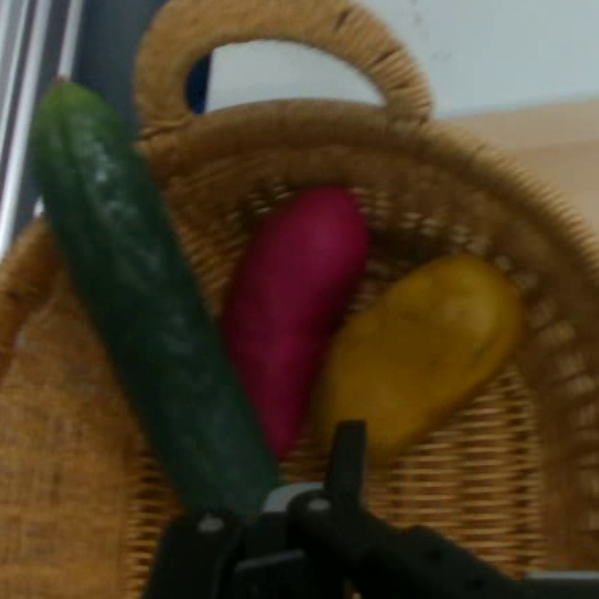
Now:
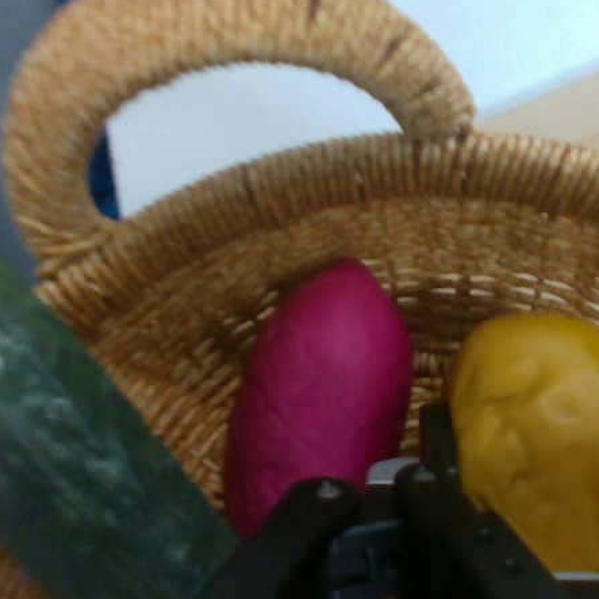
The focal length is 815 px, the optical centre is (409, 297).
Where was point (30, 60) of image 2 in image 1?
[170, 5]
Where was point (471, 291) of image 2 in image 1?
[423, 229]
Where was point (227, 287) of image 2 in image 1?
[257, 179]
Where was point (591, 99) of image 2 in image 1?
[561, 120]
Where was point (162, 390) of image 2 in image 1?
[199, 237]
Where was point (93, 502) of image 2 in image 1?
[136, 278]
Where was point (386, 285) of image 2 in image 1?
[365, 209]
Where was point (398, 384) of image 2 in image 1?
[349, 274]
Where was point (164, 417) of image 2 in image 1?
[196, 255]
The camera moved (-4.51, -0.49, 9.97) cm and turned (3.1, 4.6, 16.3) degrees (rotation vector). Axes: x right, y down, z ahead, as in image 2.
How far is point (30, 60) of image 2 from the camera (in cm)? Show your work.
Same point in image 1: (170, 5)
Lens distortion: small
Corrected for the turn = (170, 5) rotated by (-3.1, -4.6, -16.3) degrees = (34, 134)
Disparity in y = 134 − 60 = 74 px
Pixels from centre = 134 − 297 = -163 px
Depth = (focal length × move down − pixels from centre × move ahead) / disparity = (815 × (-0.49) − (-163) × 9.97) / 74 = (-399.35 − (-1625.11)) / 74 = 1225.76 / 74 = 16.6 cm
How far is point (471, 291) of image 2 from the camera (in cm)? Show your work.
Same point in image 1: (423, 229)
Lens distortion: small
Corrected for the turn = (423, 229) rotated by (-3.1, -4.6, -16.3) degrees = (345, 281)
Disparity in x = 345 − 471 = -126 px
Pixels from centre = 345 − 409 = -64 px
Depth = (focal length × move right − pixels from centre × move ahead) / disparity = (815 × (-4.51) − (-64) × 9.97) / (-126) = (-3675.65 − (-638.08)) / (-126) = -3037.57 / (-126) = 24.1 cm
